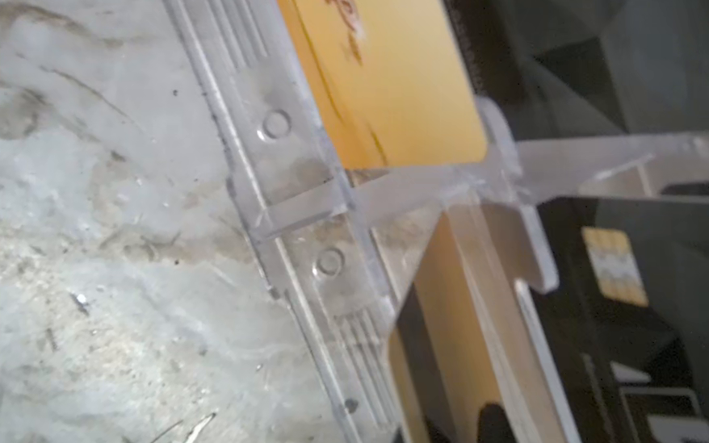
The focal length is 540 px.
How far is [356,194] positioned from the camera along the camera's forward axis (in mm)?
146

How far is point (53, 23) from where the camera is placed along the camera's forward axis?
0.14 meters

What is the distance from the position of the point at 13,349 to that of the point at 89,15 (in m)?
0.08

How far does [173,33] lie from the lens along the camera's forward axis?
140mm

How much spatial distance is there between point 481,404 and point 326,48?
0.07 metres

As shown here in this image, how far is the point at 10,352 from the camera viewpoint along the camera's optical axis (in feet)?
0.54

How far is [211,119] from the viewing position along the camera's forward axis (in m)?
0.14

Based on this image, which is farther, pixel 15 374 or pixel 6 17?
pixel 15 374

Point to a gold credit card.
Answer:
[446, 341]

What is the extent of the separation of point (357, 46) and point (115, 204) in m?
0.09

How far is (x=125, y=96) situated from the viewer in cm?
14.5

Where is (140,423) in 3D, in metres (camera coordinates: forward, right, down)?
(0.166, -0.054, 0.047)

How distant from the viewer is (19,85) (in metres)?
0.15

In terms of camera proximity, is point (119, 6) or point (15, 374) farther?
point (15, 374)

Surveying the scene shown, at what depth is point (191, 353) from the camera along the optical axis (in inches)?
6.33

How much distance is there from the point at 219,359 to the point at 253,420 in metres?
0.02

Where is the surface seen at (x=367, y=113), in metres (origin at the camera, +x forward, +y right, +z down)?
(0.099, 0.003, -0.019)
